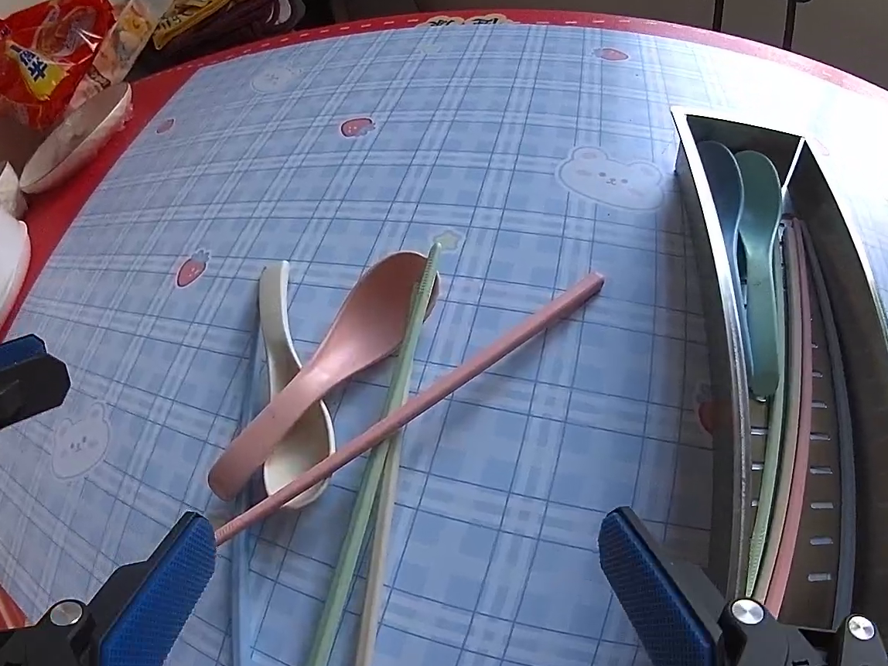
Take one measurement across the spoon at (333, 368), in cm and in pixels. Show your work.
True span ≈ 14.3 cm
Edge pixels: (233, 498), (422, 256)
Span in pixels = √((422 − 233)² + (498 − 256)²) = 307 px
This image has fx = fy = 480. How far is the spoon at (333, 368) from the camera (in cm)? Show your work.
Depth = focal length × true span / span in pixels = 480 × 14.3 / 307 = 22.4 cm
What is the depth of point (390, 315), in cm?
22.1
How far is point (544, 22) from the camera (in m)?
0.348
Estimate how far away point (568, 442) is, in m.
0.189
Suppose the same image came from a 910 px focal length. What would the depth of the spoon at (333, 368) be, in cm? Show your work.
Depth = focal length × true span / span in pixels = 910 × 14.3 / 307 = 42.4 cm
